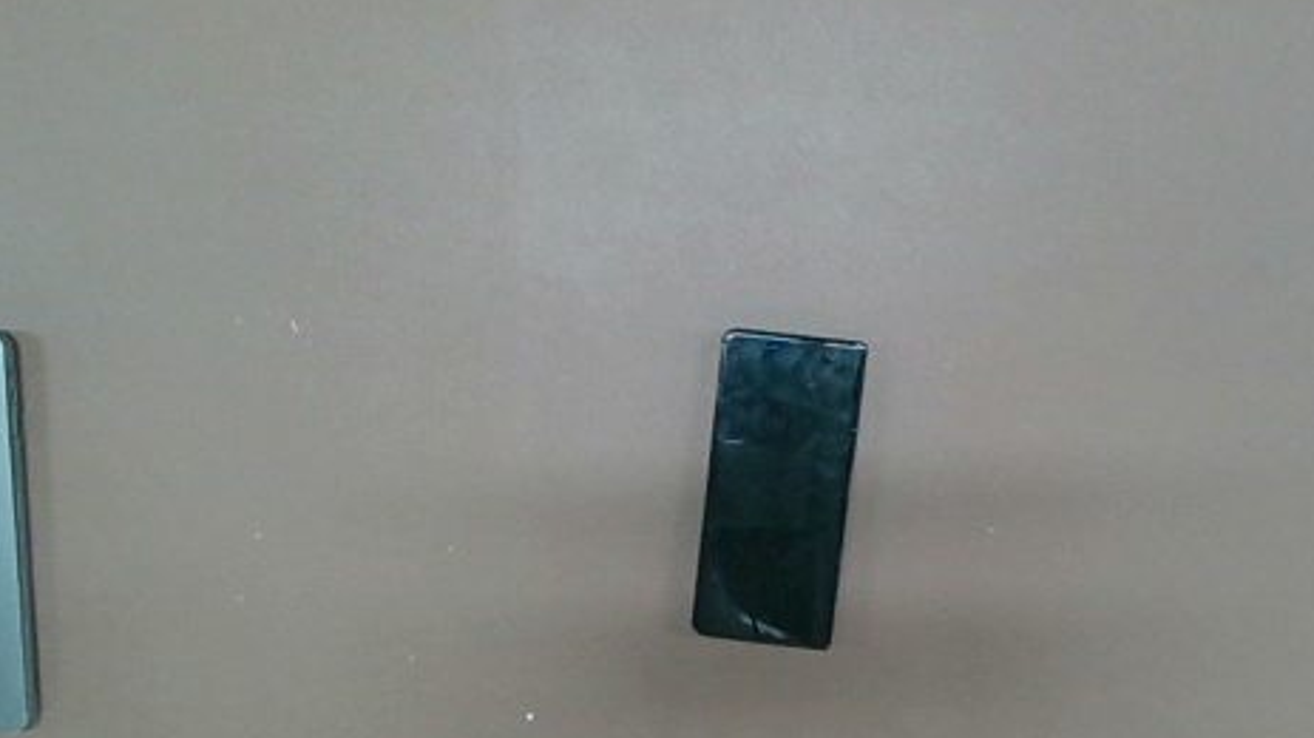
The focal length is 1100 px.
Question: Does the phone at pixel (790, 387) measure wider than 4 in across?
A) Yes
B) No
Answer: B) No

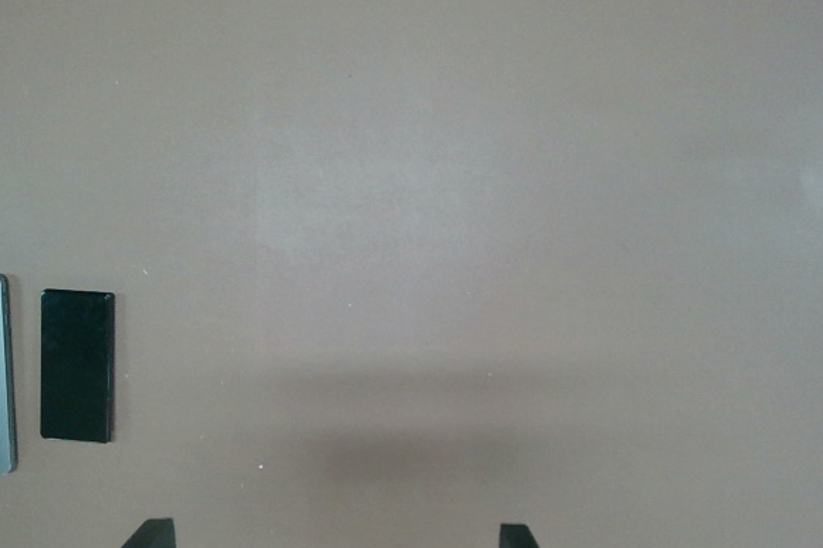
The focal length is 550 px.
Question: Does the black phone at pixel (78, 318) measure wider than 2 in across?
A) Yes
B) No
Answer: A) Yes

